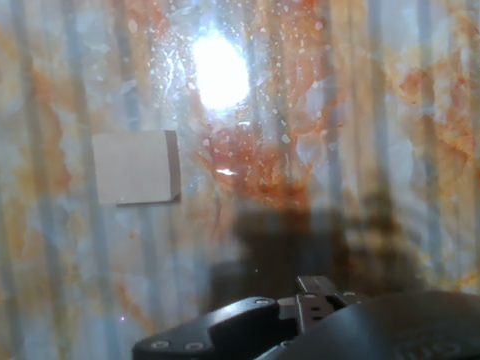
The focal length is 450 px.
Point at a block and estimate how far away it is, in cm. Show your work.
Position in the image: (136, 158)
Opposite edges: (134, 132), (139, 203)
Size in pixels = sqrt((139 - 134)**2 + (203 - 132)**2) = 71 px
Actual size ~ 5.7 cm
Distance from the camera = focal length * actual size / size in pixels = 450 * 5.7 / 71 = 36.1 cm
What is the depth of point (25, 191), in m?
0.421
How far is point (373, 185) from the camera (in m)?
0.427
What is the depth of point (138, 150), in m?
0.359
